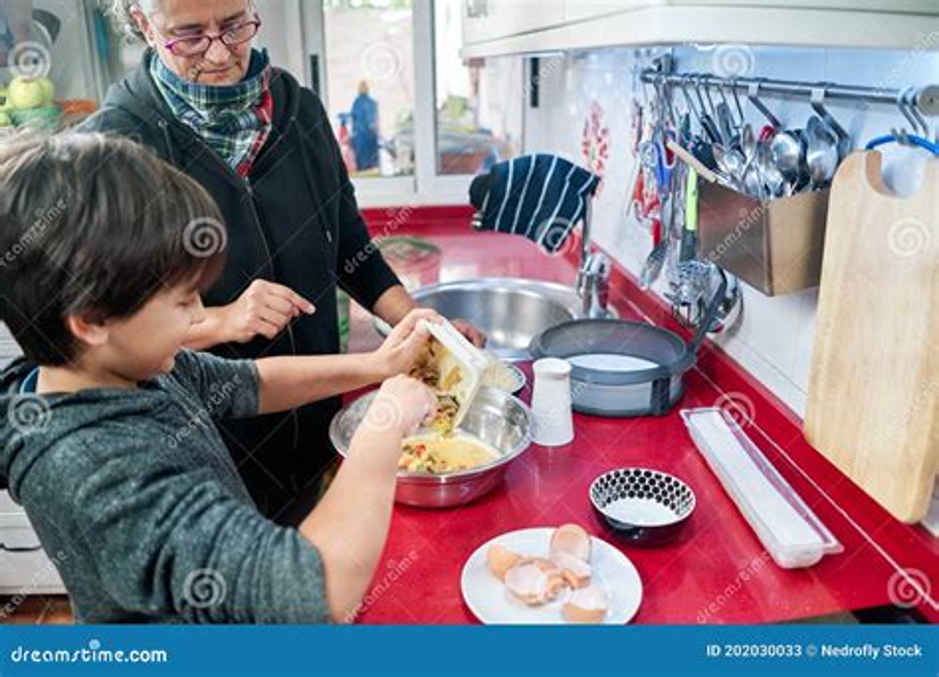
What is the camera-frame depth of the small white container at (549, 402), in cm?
87.6
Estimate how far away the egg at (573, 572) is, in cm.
65.8
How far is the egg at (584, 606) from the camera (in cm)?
61.6
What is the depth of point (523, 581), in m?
0.645
